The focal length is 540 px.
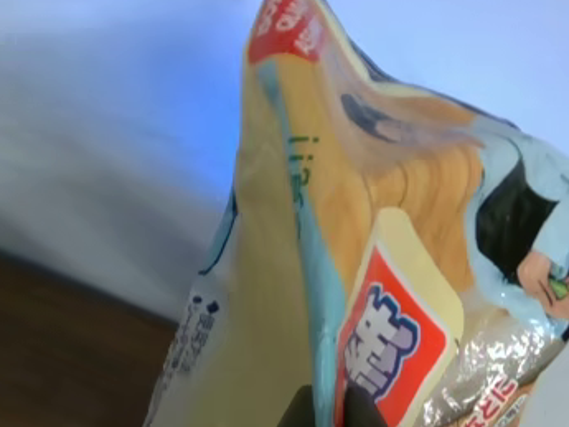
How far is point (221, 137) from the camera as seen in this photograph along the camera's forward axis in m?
0.248

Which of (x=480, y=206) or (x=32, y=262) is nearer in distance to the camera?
(x=480, y=206)

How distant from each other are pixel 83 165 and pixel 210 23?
117mm

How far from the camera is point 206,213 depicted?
0.930 ft

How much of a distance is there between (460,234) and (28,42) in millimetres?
213

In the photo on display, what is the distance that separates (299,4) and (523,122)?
4.71 inches

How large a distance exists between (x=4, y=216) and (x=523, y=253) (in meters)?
0.315

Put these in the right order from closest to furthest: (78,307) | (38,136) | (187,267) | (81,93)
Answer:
(81,93) < (38,136) < (187,267) < (78,307)

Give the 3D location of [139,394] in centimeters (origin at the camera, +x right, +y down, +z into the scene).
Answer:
(-8.5, 10.7, 32.3)

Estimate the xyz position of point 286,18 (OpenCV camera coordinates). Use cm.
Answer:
(0.1, -4.3, 11.8)

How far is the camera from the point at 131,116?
0.255 meters

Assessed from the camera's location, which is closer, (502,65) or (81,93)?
(502,65)

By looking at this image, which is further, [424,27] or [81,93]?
[81,93]

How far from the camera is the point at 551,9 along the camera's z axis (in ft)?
0.556

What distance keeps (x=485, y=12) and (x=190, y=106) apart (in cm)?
12.9

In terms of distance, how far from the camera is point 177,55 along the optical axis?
226 millimetres

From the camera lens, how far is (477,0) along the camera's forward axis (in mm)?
175

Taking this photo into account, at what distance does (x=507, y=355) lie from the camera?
0.390 feet

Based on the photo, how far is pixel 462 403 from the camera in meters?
0.119

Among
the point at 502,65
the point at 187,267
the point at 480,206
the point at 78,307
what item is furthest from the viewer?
the point at 78,307

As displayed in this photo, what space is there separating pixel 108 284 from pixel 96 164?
10.3cm

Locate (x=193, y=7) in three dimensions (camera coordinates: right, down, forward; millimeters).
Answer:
(-34, -79, 209)

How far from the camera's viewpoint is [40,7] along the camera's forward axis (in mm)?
231
